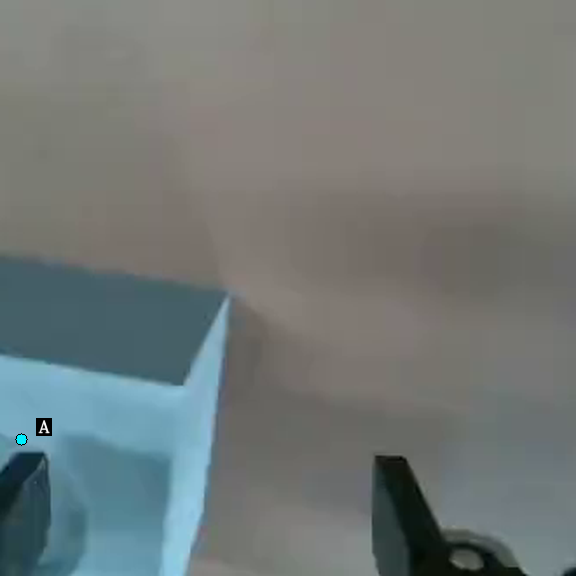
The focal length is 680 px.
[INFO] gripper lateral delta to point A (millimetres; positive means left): +49
